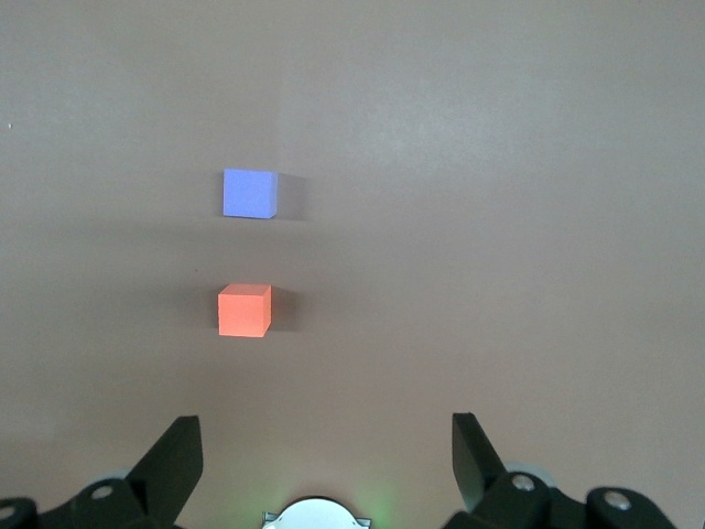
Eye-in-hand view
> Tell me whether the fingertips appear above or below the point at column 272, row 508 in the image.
In the image, the fingertips are above the point at column 272, row 508.
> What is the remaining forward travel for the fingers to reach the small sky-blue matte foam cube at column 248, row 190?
0.40 m or so.
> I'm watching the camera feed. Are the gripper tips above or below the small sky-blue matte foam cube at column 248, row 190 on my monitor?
The gripper tips appear below the small sky-blue matte foam cube at column 248, row 190 in the picture.
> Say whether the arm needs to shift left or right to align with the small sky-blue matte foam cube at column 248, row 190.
Confirmed: left.
